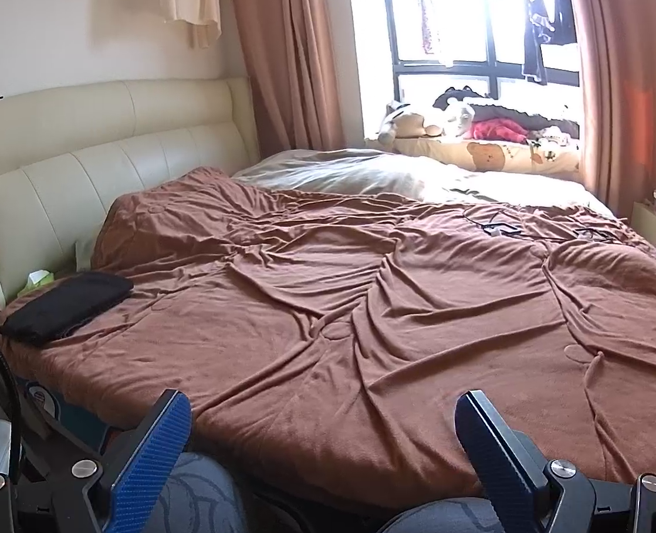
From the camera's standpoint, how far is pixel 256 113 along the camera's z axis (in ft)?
6.621

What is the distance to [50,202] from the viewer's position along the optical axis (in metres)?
0.947

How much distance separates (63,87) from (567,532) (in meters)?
1.623

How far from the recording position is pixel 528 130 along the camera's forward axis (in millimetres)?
1717

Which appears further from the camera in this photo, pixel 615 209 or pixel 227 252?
pixel 615 209

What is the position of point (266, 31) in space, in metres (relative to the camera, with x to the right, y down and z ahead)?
(-0.350, -1.373, 1.810)

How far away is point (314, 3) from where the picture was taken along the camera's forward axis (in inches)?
66.06

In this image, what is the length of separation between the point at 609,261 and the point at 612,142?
1149mm

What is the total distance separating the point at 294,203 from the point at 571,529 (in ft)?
4.173

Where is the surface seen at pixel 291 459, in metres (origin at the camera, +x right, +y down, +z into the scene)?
(-0.037, 0.193, 0.333)

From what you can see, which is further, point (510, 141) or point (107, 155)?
point (510, 141)

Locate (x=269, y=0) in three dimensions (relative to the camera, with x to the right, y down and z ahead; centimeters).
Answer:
(-33.0, -156.6, 172.8)

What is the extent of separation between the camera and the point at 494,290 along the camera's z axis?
62.1 cm

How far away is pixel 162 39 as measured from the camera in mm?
1493

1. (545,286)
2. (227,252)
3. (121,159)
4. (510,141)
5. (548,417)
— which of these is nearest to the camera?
(548,417)

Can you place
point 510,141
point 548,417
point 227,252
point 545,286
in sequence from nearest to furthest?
point 548,417 → point 545,286 → point 227,252 → point 510,141

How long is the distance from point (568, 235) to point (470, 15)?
189.6cm

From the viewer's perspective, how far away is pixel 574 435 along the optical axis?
28.7cm

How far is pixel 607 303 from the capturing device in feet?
1.718

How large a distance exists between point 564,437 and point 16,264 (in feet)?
4.342

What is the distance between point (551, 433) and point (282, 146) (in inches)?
76.68

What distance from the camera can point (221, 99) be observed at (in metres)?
1.863

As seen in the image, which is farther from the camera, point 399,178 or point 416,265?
point 399,178
